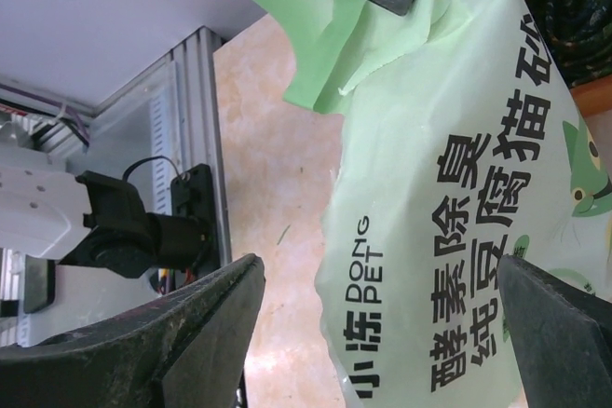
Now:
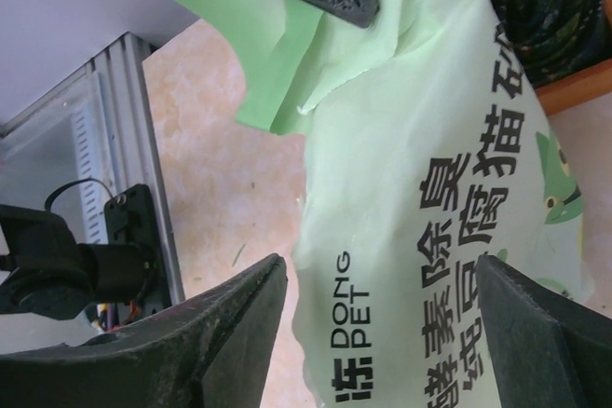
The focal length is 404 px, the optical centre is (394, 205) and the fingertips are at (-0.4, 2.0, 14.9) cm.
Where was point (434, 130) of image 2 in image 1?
[454, 109]
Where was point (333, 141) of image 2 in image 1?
[367, 118]
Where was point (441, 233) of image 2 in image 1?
[458, 209]
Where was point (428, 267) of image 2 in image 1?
[442, 238]
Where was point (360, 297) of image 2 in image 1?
[375, 257]
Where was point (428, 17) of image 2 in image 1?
[460, 5]
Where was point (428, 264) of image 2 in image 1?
[442, 235]
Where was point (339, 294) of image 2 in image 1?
[357, 254]
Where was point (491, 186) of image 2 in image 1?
[512, 170]
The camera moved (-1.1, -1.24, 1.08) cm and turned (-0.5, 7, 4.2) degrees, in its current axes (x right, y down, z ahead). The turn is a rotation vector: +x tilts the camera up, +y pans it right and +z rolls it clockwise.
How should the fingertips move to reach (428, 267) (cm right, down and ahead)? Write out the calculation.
Match in image 1: (442, 238)
Lens distortion: small
Corrected for the turn = (442, 238) rotated by (0.5, -7, -4.2) degrees = (395, 232)
Disparity in y = 232 − 267 = -35 px
Pixels from centre = 232 − 205 = 27 px
Depth = (focal length × move down − pixels from centre × move ahead) / disparity = (404 × (-1.24) − 27 × 1.08) / (-35) = (-500.96 − 29.16) / (-35) = -530.12 / (-35) = 15.1 cm
Right of the camera = (x − centre x) × depth / focal length = (428 − 394) × 15.1 / 404 = 1.3 cm
Down from the camera = (y − centre y) × depth / focal length = (267 − 205) × 15.1 / 404 = 2.3 cm
From the fingertips = (right, down, depth) − fingertips = (1.3, 2.3, 15.1) − (-0.4, 2.0, 14.9) = (1.7, 0.3, 0.2) cm
Between the fingers? yes
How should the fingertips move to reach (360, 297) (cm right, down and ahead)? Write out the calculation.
Match in image 1: (375, 257)
Lens distortion: small
Corrected for the turn = (375, 257) rotated by (0.5, -7, -4.2) degrees = (329, 257)
Disparity in y = 257 − 297 = -40 px
Pixels from centre = 257 − 205 = 52 px
Depth = (focal length × move down − pixels from centre × move ahead) / disparity = (404 × (-1.24) − 52 × 1.08) / (-40) = (-500.96 − 56.16) / (-40) = -557.12 / (-40) = 13.9 cm
Right of the camera = (x − centre x) × depth / focal length = (360 − 394) × 13.9 / 404 = -1.2 cm
Down from the camera = (y − centre y) × depth / focal length = (297 − 205) × 13.9 / 404 = 3.2 cm
From the fingertips = (right, down, depth) − fingertips = (-1.2, 3.2, 13.9) − (-0.4, 2.0, 14.9) = (-0.8, 1.2, -1.0) cm
Between the fingers? yes
